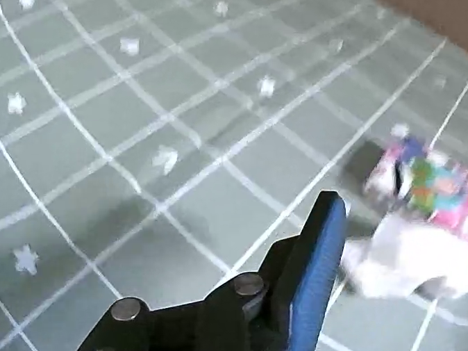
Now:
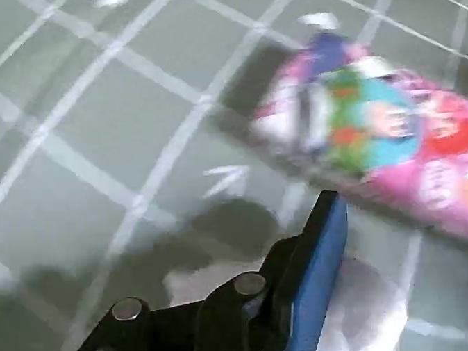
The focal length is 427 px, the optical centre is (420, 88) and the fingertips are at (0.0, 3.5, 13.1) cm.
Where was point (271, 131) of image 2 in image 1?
[378, 185]
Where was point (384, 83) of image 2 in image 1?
[445, 169]
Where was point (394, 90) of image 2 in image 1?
[451, 171]
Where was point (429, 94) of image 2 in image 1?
out of view
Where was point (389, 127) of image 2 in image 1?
[447, 189]
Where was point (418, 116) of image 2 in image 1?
[465, 186]
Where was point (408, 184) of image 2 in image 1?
[455, 222]
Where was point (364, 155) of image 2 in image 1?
[432, 204]
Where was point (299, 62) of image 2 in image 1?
[392, 151]
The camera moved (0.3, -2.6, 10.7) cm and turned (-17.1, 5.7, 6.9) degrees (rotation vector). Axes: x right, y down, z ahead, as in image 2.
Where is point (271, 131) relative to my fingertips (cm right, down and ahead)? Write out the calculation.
In image 1: (378, 185)
Lens distortion: too large to triangulate
Depth by eye ≈ 13.4 cm
Right of the camera ≈ -4.9 cm
Down from the camera ≈ 1.4 cm
From the fingertips = (right, down, depth) − fingertips = (-4.9, 1.4, 13.4) − (0.0, 3.5, 13.1) = (-4.9, -2.1, 0.3) cm
Between the fingers? no
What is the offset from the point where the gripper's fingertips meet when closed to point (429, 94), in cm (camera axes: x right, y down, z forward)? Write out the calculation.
In image 1: out of view, so can't triangulate
Depth by eye ≈ 16.3 cm
Right of the camera = (x − centre x) × depth ÷ focal length = (429 − 420) × 16.3 ÷ 427 = 0.3 cm
Down from the camera = (y − centre y) × depth ÷ focal length = (94 − 88) × 16.3 ÷ 427 = 0.2 cm
From the fingertips = (right, down, depth) − fingertips = (0.3, 0.2, 16.3) − (0.0, 3.5, 13.1) = (0.3, -3.3, 3.2) cm
Between the fingers? no
